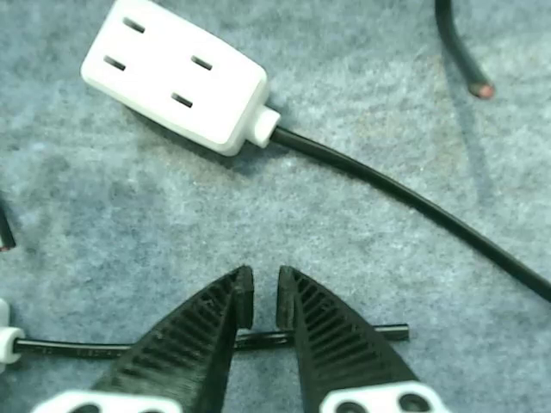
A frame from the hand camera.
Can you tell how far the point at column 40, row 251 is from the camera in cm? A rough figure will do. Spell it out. Fourteen centimetres.
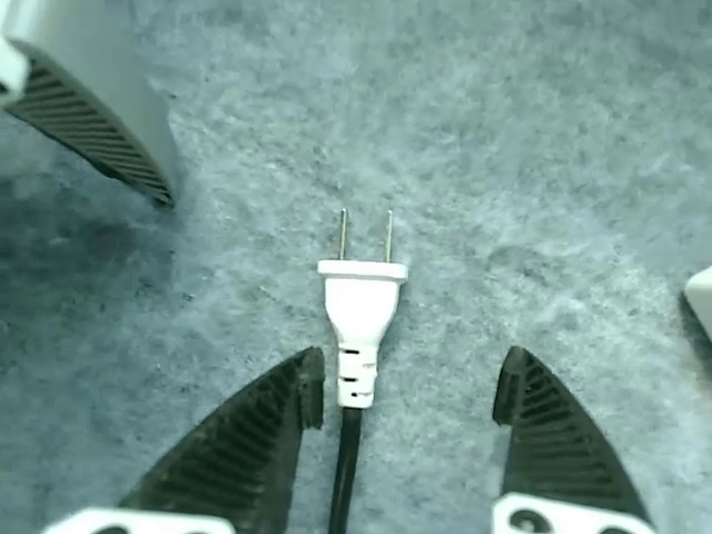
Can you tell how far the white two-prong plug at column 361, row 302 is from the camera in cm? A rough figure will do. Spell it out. Thirteen centimetres.
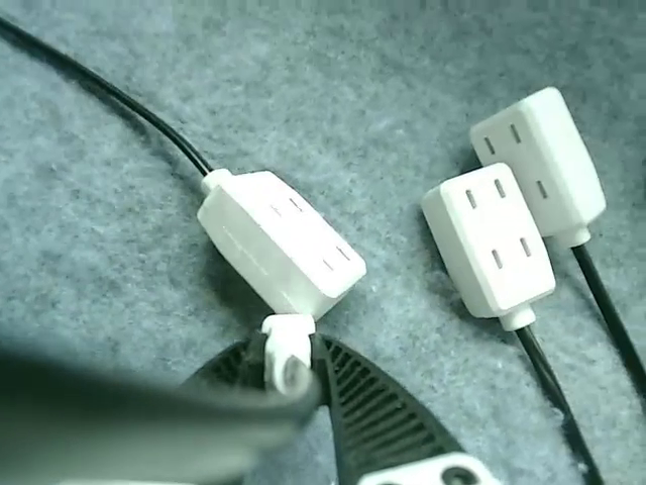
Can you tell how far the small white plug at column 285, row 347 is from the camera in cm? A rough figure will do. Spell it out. Eleven centimetres.
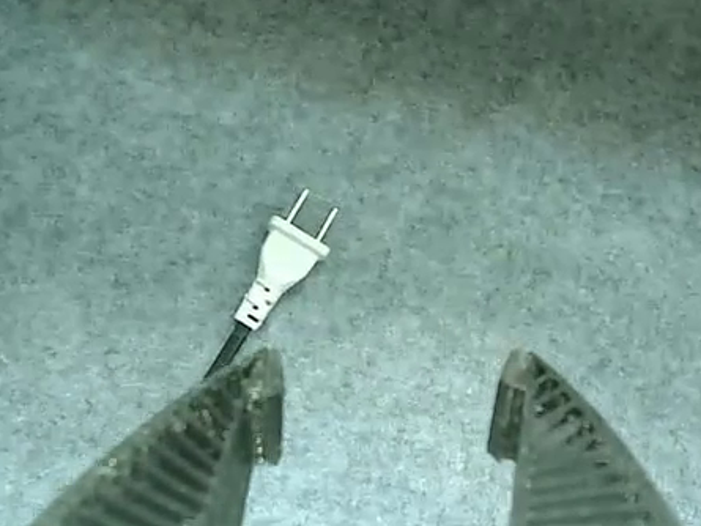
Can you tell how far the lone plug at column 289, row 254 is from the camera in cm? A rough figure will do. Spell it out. Twenty-five centimetres.
